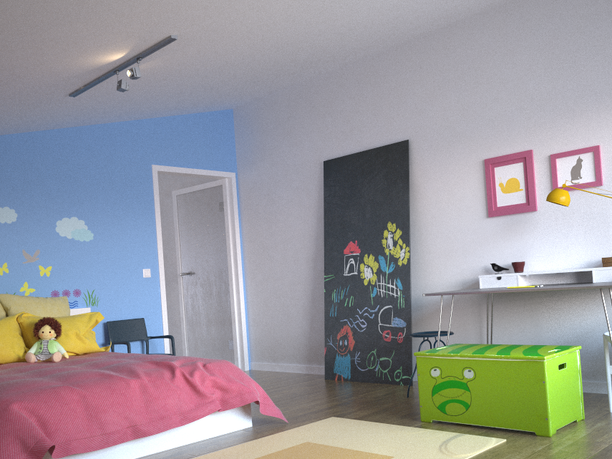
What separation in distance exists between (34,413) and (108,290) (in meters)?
2.73

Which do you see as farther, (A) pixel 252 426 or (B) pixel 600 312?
(B) pixel 600 312

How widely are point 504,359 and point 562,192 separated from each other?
1258 millimetres

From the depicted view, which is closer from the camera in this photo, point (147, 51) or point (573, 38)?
point (147, 51)

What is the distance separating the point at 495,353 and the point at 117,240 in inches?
144

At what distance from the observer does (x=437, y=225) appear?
16.9 ft

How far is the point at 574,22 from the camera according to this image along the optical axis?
4445mm

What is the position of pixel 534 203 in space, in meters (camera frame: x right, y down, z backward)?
(1.63, -0.19, -4.58)

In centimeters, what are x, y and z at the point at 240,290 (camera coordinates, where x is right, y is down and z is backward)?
(-70, 65, -674)

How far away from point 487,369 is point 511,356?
17 cm

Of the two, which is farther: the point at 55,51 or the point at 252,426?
the point at 252,426

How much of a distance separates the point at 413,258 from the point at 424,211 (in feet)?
1.32

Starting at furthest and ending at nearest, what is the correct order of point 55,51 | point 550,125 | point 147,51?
1. point 550,125
2. point 147,51
3. point 55,51

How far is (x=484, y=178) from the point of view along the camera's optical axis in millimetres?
4879

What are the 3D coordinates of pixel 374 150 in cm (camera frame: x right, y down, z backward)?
(60, -68, -557)

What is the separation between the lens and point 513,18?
4.75 meters

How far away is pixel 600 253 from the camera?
14.0 feet

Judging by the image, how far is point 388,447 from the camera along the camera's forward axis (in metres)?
3.21

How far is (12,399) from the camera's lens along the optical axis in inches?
119

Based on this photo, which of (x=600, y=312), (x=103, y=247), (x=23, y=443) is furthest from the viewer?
(x=103, y=247)

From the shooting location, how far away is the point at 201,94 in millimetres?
5533

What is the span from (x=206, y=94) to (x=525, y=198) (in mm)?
2801

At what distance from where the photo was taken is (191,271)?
7233 millimetres
